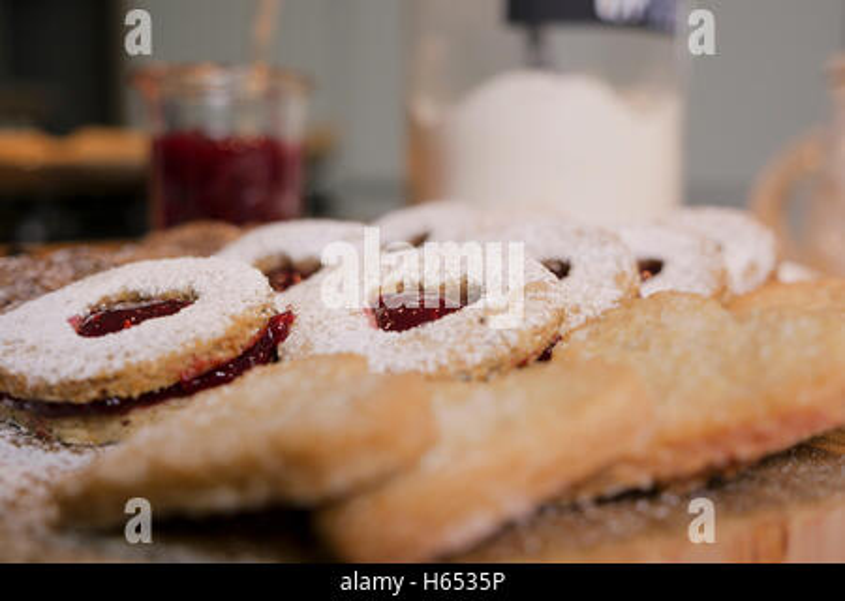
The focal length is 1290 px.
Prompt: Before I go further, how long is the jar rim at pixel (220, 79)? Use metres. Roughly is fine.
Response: 0.09

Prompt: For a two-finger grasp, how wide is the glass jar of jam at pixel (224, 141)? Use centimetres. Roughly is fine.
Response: 10

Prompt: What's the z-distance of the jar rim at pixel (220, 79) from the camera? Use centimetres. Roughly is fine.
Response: 64

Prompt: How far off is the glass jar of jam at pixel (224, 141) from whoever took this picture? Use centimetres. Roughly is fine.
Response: 64

